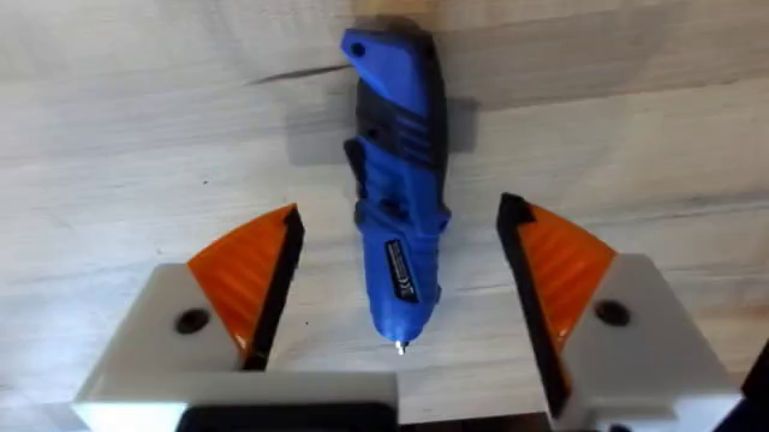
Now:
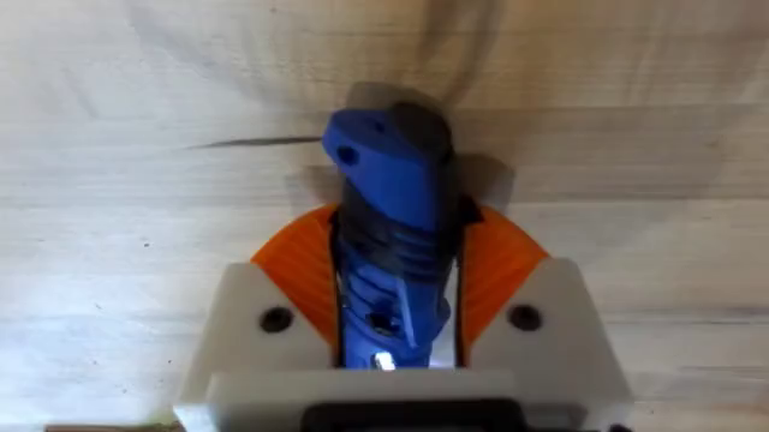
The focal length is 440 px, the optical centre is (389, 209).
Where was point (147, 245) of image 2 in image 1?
[205, 182]
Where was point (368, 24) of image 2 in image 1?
out of view
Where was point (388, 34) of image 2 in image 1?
out of view
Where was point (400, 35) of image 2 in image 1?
out of view
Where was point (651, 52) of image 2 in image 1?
out of view
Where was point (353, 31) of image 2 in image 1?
out of view
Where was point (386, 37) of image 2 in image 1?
out of view
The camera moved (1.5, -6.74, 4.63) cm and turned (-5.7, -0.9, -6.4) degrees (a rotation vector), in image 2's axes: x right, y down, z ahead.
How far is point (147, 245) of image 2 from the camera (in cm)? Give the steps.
Match in image 1: (205, 182)
Lens distortion: small
With the camera's turn undone = (205, 182) rotated by (5.7, 0.9, 6.4) degrees = (217, 118)
Disparity in y = 118 - 245 = -127 px
Pixels from centre = 118 - 209 = -91 px
Depth = (focal length * move down - pixels from centre * move ahead) / disparity = (440 * (-6.74) - (-91) * 4.63) / (-127) = (-2965.6 - (-421.33)) / (-127) = -2544.27 / (-127) = 20.0 cm
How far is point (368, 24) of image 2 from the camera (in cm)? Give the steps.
Match in image 1: out of view, so can't triangulate
Depth: about 13.6 cm
